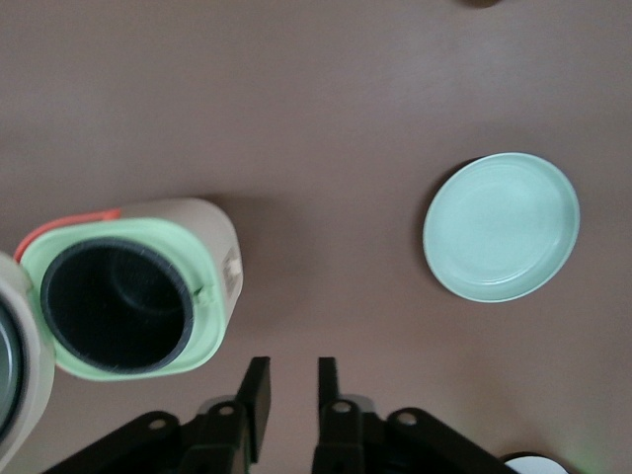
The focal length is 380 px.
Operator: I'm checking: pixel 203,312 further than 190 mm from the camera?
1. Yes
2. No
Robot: 1
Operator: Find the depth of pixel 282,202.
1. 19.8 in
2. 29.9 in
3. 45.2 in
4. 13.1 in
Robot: 1
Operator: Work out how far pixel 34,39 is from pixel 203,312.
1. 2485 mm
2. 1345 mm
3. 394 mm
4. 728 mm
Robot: 3
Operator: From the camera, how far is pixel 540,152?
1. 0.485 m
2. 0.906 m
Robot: 1
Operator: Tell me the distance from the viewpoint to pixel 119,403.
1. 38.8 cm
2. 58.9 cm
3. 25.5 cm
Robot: 2
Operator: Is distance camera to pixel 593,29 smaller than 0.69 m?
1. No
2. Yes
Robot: 2
